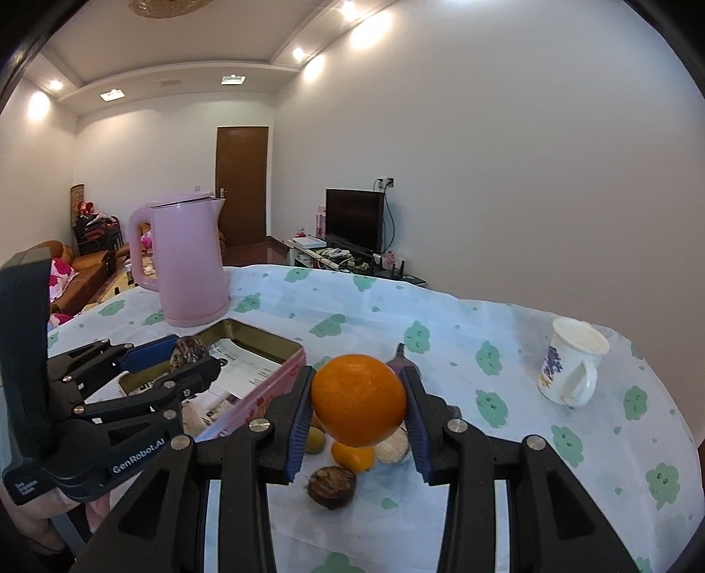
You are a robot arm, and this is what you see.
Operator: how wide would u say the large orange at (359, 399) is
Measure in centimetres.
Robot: 3.4 cm
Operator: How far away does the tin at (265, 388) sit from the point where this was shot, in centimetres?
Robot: 25.0 cm
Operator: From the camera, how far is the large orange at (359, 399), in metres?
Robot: 0.093 m
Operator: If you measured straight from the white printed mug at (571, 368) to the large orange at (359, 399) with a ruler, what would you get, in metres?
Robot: 0.319 m
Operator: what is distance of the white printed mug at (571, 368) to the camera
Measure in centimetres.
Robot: 25.6 cm
